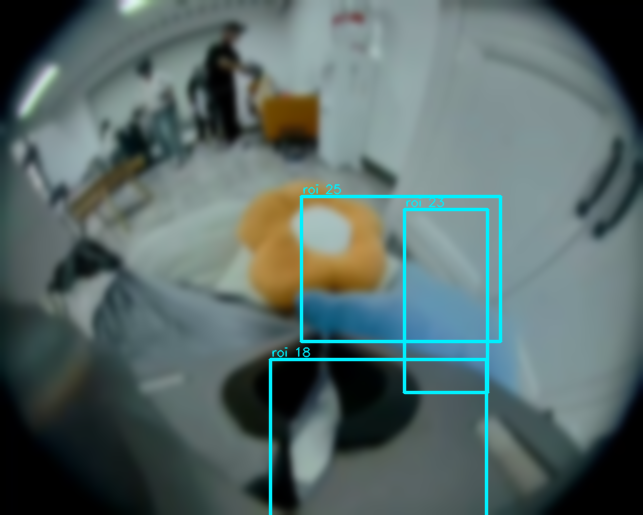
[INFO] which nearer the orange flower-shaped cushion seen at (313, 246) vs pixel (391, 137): the orange flower-shaped cushion seen at (313, 246)
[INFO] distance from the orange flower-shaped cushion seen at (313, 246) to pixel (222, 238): 20cm
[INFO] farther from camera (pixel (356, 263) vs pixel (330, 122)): pixel (330, 122)
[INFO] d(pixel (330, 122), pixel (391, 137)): 42cm
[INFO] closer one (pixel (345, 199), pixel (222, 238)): pixel (222, 238)
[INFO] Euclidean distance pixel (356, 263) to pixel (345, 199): 17cm
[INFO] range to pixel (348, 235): 28cm
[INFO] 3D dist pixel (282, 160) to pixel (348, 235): 126cm
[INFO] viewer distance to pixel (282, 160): 115cm
